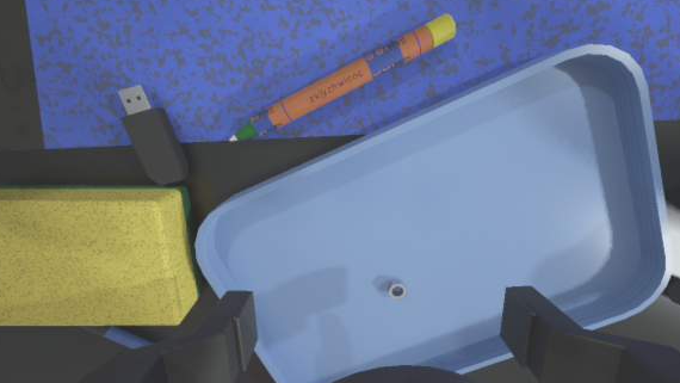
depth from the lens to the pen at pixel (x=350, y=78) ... 13.6 centimeters
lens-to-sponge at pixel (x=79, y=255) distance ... 14.4 centimeters
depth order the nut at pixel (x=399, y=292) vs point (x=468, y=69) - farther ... the nut at pixel (x=399, y=292)
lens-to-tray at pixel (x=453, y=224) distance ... 16.5 centimeters
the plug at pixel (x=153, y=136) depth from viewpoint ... 14.5 centimeters
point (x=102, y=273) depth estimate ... 14.7 centimeters
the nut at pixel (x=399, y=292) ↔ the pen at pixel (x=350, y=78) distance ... 12.4 centimeters
